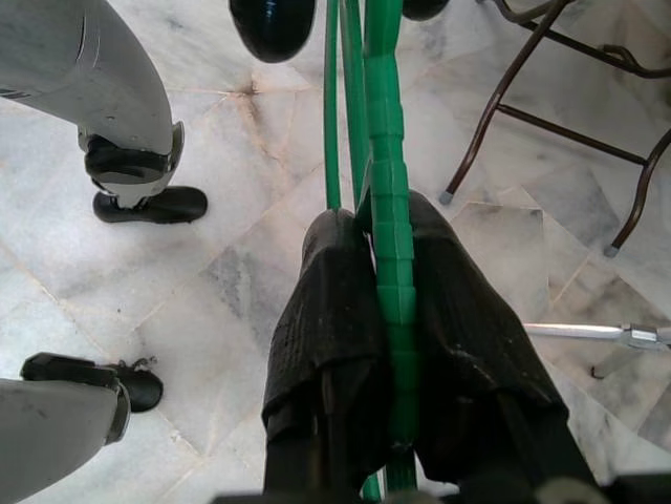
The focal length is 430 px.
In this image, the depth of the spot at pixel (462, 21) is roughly 1.059 m.
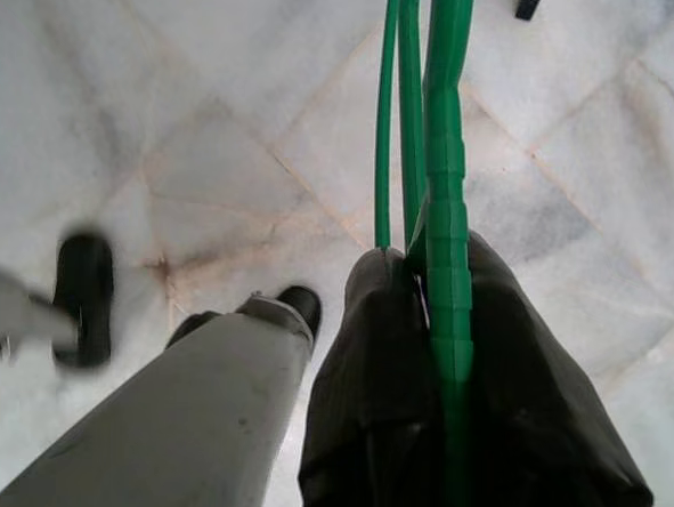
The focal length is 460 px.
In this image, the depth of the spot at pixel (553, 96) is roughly 0.619 m.
